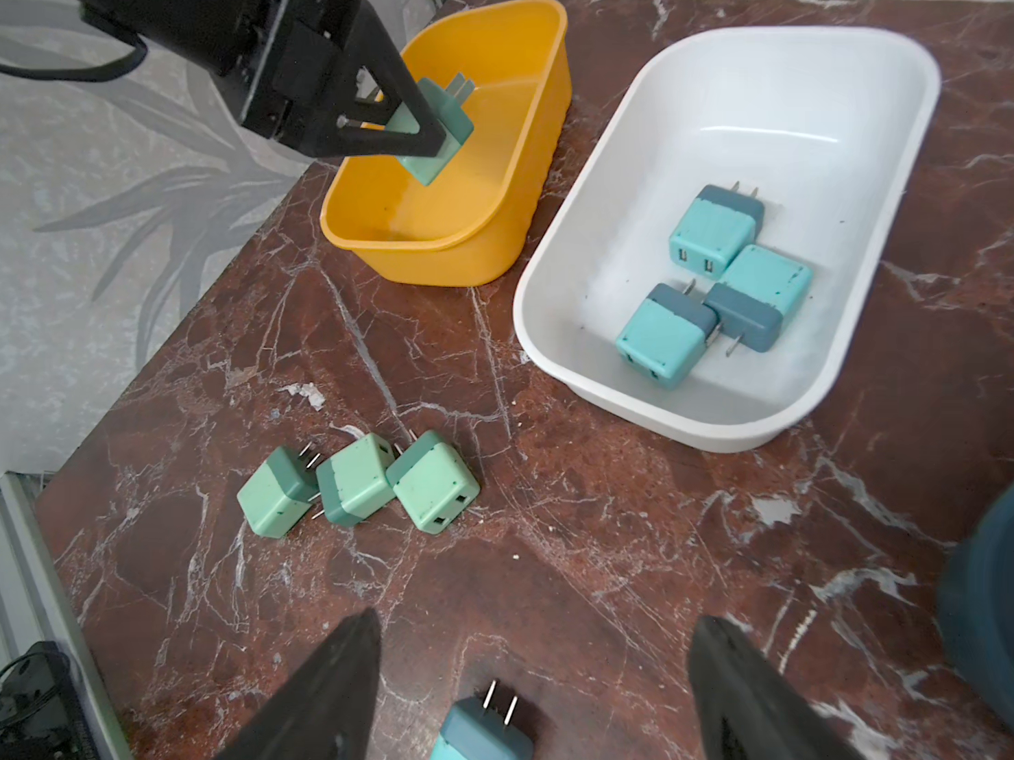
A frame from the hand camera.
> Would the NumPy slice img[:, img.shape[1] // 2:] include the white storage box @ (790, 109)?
yes
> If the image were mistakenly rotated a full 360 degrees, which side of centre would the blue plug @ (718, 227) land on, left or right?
right
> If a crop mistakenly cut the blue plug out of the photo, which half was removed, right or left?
right
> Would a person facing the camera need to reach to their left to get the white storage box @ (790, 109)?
yes
